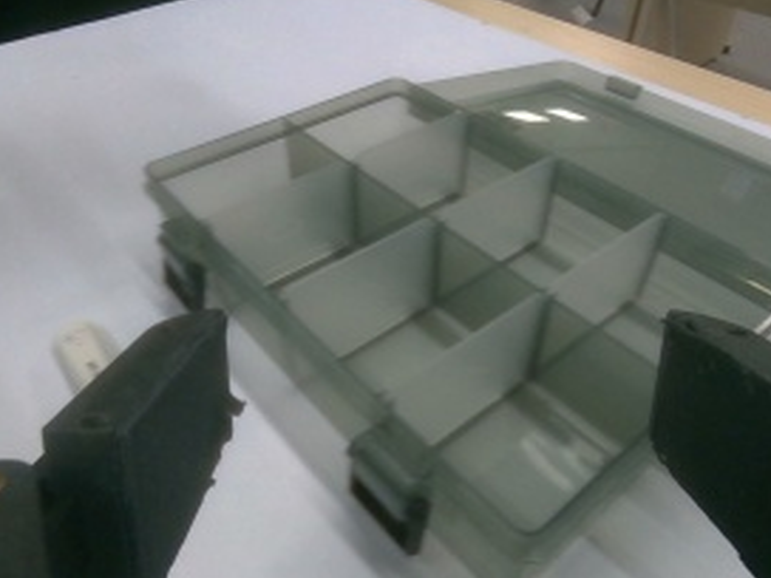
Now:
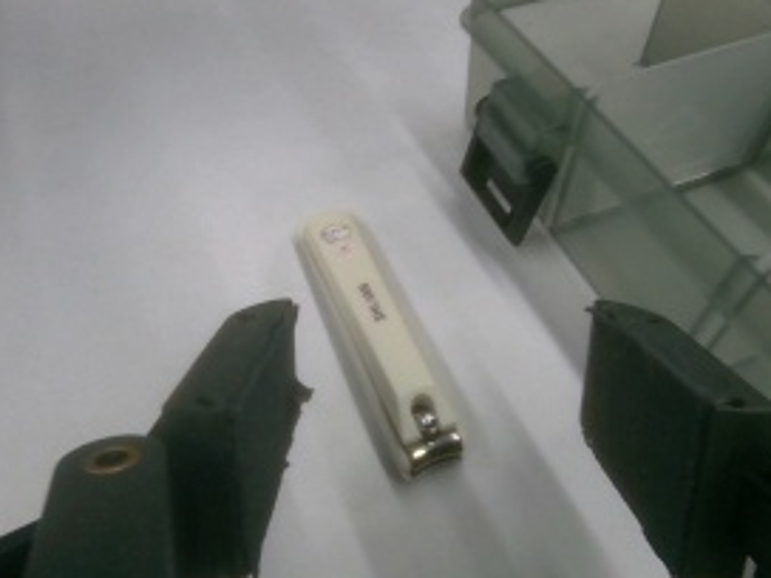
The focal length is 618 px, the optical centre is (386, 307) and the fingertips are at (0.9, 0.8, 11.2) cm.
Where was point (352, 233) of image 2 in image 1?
[86, 334]
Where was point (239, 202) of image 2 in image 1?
[8, 330]
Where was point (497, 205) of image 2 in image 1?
[186, 300]
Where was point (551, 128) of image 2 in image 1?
[196, 248]
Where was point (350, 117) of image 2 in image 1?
[91, 259]
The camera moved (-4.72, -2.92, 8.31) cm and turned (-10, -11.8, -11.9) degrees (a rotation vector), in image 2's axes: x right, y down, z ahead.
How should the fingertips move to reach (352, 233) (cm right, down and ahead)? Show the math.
Same point in image 1: (86, 334)
Lens distortion: small
With the camera's turn undone = (86, 334) rotated by (10, 11.8, 11.9) degrees = (239, 182)
Parallax in x = 239 − 352 = -113 px
Pixels from centre = 239 − 386 = -147 px
Depth = (focal length × move right − pixels from centre × move ahead) / parallax = (618 × (-4.72) − (-147) × 8.31) / (-113) = (-2916.96 − (-1221.57)) / (-113) = -1695.39 / (-113) = 15.0 cm
Right of the camera = (x − centre x) × depth / focal length = (352 − 386) × 15.0 / 618 = -0.8 cm
Down from the camera = (y − centre y) × depth / focal length = (233 − 307) × 15.0 / 618 = -1.8 cm
From the fingertips = (right, down, depth) − fingertips = (-0.8, -1.8, 15.0) − (0.9, 0.8, 11.2) = (-1.7, -2.6, 3.8) cm
If I closed now, would that point be between the fingertips? no
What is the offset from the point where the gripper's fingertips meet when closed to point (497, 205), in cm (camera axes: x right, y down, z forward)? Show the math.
Same point in image 1: (186, 300)
Lens distortion: small
With the camera's turn undone = (186, 300) rotated by (10, 11.8, 11.9) degrees = (333, 166)
Parallax in x = 333 − 497 = -164 px
Pixels from centre = 333 − 386 = -53 px
Depth = (focal length × move right − pixels from centre × move ahead) / parallax = (618 × (-4.72) − (-53) × 8.31) / (-164) = (-2916.96 − (-440.43)) / (-164) = -2476.53 / (-164) = 15.1 cm
Right of the camera = (x − centre x) × depth / focal length = (497 − 386) × 15.1 / 618 = 2.7 cm
Down from the camera = (y − centre y) × depth / focal length = (205 − 307) × 15.1 / 618 = -2.5 cm
From the fingertips = (right, down, depth) − fingertips = (2.7, -2.5, 15.1) − (0.9, 0.8, 11.2) = (1.8, -3.3, 3.9) cm
If I closed now, would that point be between the fingertips? no
